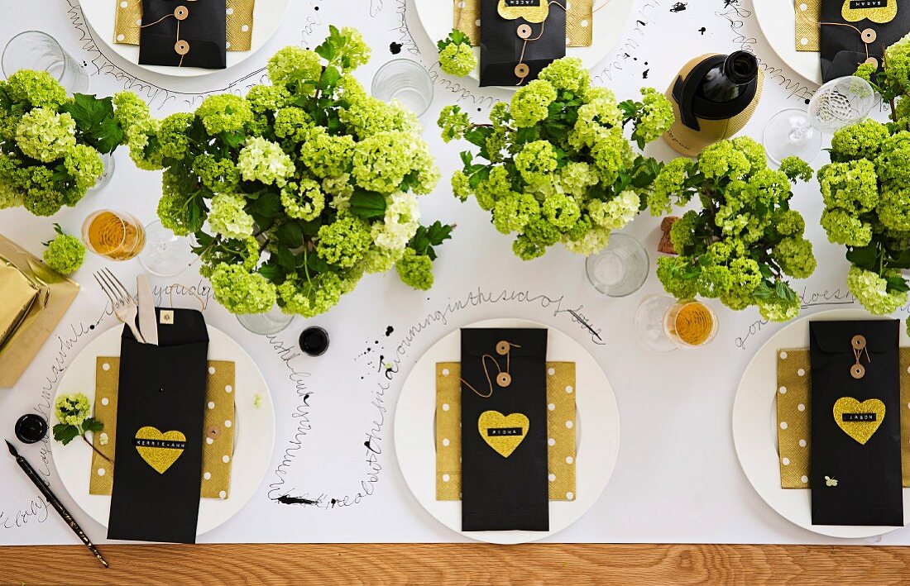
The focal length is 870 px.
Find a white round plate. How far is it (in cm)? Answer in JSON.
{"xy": [586, 439], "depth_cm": 102.7}
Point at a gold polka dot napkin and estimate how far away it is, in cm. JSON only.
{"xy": [212, 427], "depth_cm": 103.7}
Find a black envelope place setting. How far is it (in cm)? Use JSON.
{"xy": [856, 423], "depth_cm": 100.7}
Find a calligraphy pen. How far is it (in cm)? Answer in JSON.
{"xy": [55, 502], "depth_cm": 104.9}
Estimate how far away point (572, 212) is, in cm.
83.9
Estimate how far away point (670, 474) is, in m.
1.040
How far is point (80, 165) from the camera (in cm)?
85.7
